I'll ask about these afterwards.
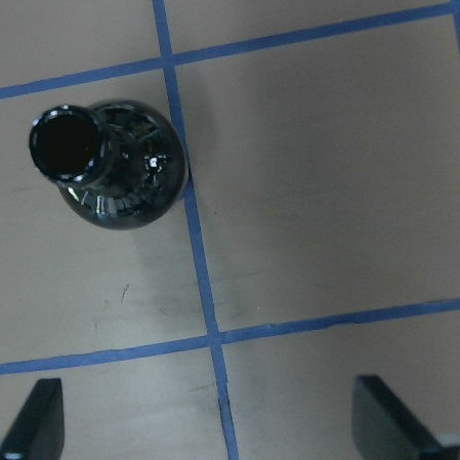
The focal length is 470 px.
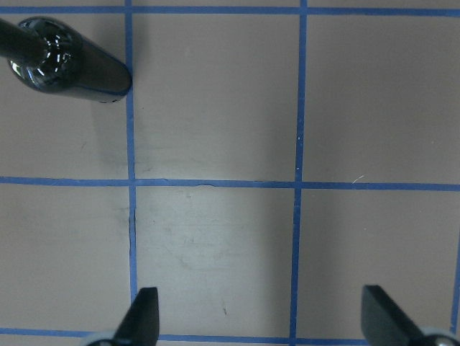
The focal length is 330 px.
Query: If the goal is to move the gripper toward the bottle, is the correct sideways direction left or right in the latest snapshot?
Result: Left
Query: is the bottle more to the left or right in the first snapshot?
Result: Left
